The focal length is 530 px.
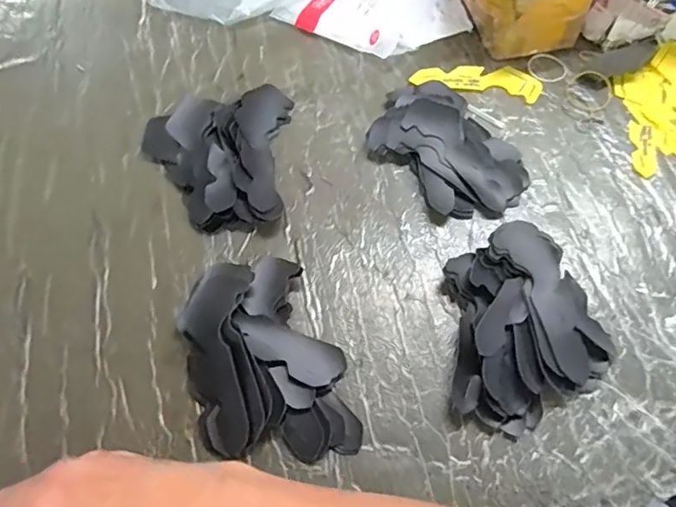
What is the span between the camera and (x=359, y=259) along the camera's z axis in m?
0.513

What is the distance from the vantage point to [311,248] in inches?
20.48

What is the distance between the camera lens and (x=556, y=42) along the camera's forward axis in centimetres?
60.0

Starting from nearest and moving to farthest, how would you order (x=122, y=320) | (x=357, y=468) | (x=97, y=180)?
(x=357, y=468)
(x=122, y=320)
(x=97, y=180)

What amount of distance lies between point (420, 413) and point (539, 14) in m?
0.436

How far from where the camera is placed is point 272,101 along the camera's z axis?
586 mm

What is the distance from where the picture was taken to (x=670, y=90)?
56.9cm

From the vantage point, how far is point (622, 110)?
56.6 centimetres

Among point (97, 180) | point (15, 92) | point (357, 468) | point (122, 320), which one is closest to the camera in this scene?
point (357, 468)

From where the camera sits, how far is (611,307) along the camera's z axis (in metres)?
0.466

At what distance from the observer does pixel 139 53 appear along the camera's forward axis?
25.39 inches

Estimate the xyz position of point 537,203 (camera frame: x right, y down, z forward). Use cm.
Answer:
(20.3, -5.1, 52.5)

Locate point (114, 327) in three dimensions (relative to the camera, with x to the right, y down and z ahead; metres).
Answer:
(-0.193, 0.064, 0.492)

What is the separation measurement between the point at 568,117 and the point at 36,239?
0.556m

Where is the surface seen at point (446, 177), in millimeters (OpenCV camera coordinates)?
(112, -78, 537)

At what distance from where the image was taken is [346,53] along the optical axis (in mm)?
631

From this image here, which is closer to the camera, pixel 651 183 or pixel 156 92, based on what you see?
pixel 651 183

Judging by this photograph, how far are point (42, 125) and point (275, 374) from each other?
1.246ft

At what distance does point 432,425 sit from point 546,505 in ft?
0.340

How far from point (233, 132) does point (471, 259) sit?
0.275 meters

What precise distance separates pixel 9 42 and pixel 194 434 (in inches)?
20.71

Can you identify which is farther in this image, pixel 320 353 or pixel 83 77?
pixel 83 77
